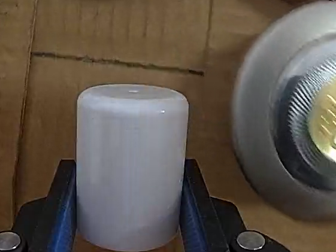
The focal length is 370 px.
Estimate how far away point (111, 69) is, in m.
0.163
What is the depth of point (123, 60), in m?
0.162
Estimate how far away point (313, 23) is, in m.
0.094
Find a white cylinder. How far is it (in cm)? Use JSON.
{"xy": [129, 165], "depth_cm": 9.5}
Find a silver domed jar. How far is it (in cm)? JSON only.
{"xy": [328, 115], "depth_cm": 9.0}
